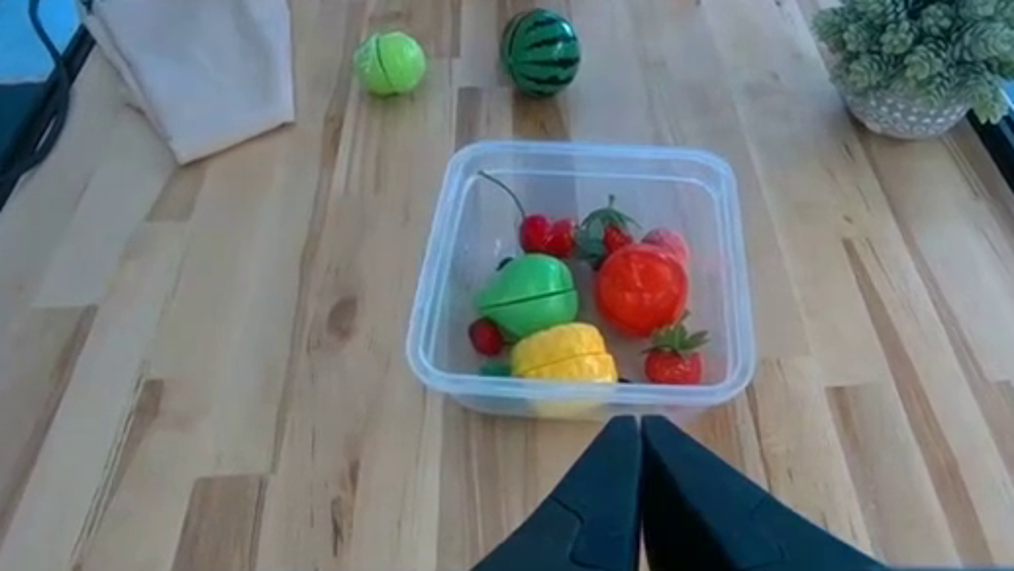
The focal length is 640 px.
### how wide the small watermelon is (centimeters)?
~5.9 centimeters

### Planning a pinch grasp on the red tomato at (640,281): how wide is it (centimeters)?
~5.3 centimeters

